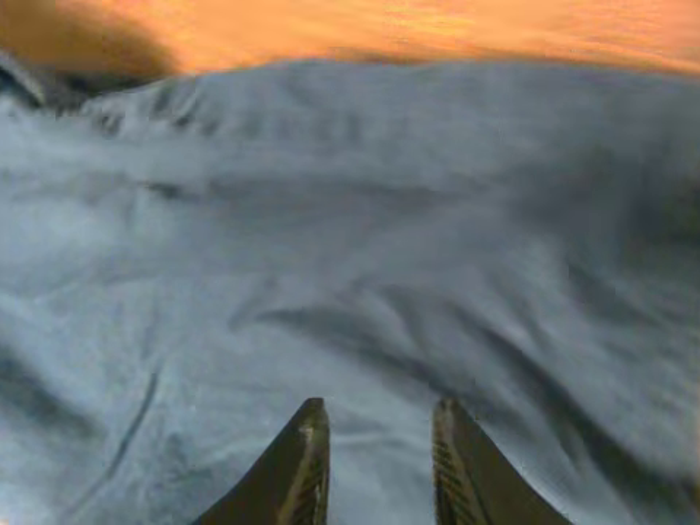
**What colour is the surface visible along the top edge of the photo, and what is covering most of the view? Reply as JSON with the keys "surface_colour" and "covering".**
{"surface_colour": "orange-brown", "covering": "fabric"}

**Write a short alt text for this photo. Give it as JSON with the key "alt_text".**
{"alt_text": "Close-up of wrinkled blue-grey cloth on an orange-brown surface, with two dark gripper fingers at the bottom edge"}

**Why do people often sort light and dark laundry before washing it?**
Sorting helps stop dye from dark clothes staining the lighter ones.

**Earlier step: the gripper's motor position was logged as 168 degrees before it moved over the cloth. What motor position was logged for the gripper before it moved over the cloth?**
168 degrees

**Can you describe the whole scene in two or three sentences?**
A wrinkled blue-grey piece of fabric fills most of the view, lying on an orange-brown surface that shows along the top. Two dark gripper fingers point in from the bottom edge. The picture is rather blurry.

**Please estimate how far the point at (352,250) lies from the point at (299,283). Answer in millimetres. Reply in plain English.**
About 33 millimetres, straight-line.

